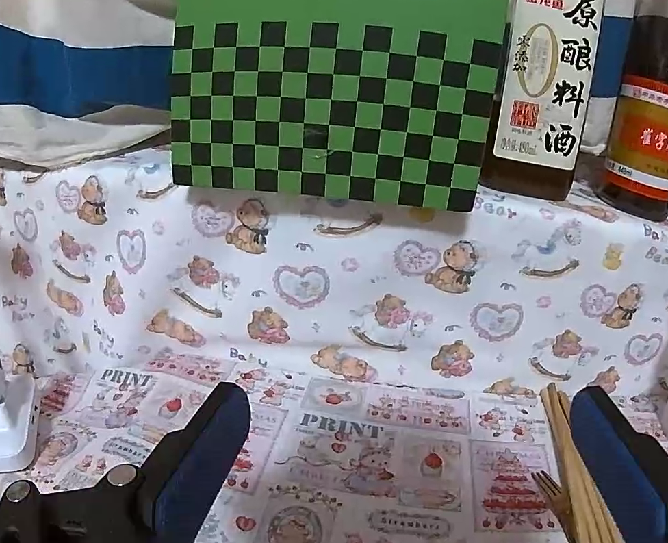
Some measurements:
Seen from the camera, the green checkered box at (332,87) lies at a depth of 19.7 centimeters.
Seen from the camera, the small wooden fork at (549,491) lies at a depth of 20.6 centimeters.
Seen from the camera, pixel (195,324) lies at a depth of 30.4 centimeters.
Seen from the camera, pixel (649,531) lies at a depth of 5.1 centimeters.
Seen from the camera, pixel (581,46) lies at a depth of 20.4 centimeters.
